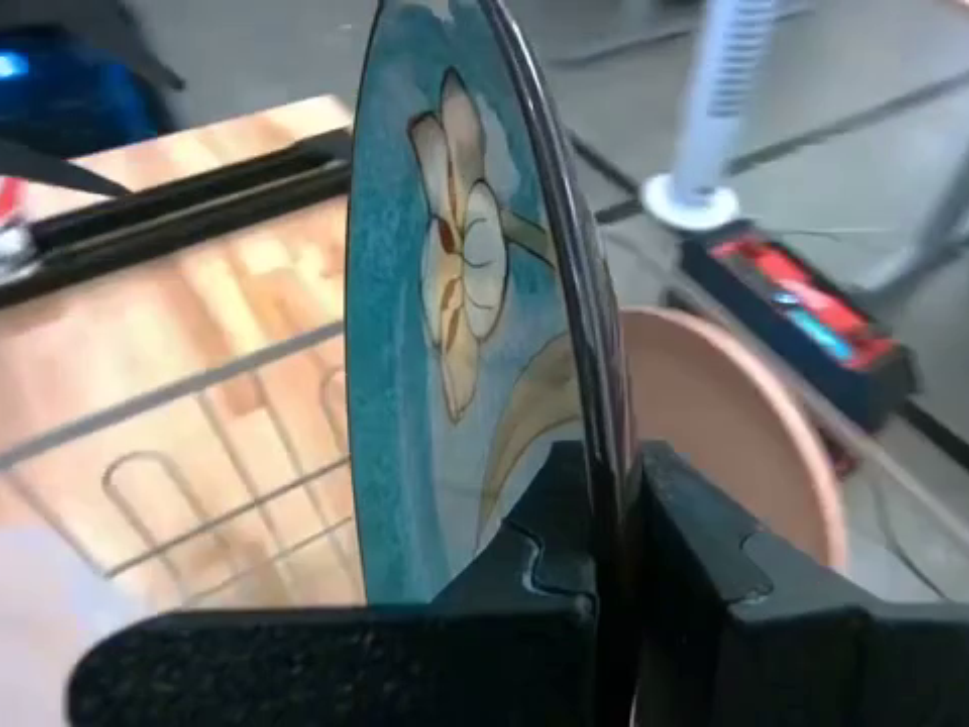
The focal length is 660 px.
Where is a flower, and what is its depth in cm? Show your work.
Location: (463, 261)
Edges: (447, 73), (474, 387)
Apparent size = √((474 - 447)² + (387 - 73)²) = 315 px
Actual size ≈ 6.3 cm
Depth = focal length · actual size / apparent size = 660 · 6.3 / 315 = 13.2 cm
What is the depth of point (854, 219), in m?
2.123
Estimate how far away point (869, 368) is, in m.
1.165
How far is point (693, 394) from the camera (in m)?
0.309
